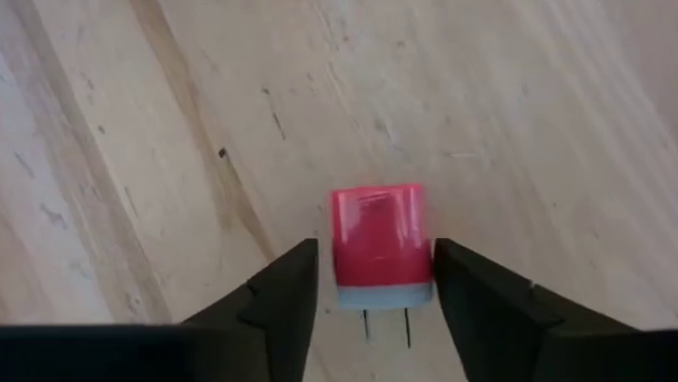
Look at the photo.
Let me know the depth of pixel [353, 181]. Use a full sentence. The distance from the camera to pixel [353, 181] is 12.9 cm.
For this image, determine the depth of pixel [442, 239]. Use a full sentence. Pixel [442, 239] lies at roughly 10.3 cm from the camera.
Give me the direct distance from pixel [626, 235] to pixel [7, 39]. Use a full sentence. The actual distance between pixel [626, 235] and pixel [7, 39] is close to 24.6 cm.
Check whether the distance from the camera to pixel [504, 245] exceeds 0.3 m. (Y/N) N
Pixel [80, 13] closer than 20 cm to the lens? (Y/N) Y
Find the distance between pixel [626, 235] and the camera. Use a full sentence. In camera coordinates, pixel [626, 235] has a depth of 11.8 cm.
